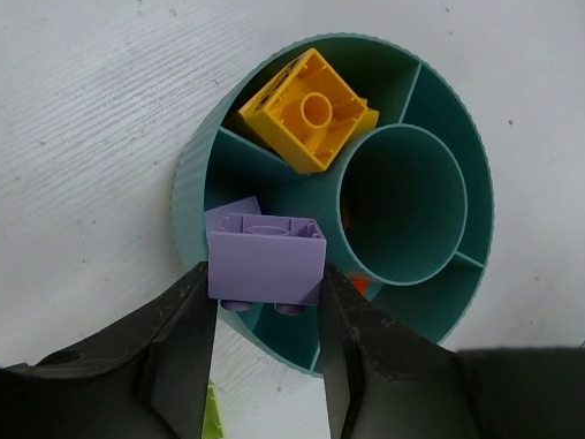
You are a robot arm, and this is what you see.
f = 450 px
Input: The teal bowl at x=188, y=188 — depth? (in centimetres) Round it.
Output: The camera is 18 centimetres from the teal bowl at x=188, y=188.
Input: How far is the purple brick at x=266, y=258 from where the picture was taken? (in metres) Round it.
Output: Estimated at 0.13 metres.
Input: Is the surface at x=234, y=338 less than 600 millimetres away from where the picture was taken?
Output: Yes
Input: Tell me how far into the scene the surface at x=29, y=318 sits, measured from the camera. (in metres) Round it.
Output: About 0.22 metres from the camera.
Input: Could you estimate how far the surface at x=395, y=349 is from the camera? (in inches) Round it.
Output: Its depth is about 3 inches.
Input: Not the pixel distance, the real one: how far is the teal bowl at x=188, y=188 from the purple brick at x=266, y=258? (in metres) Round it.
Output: Roughly 0.07 metres in a straight line.
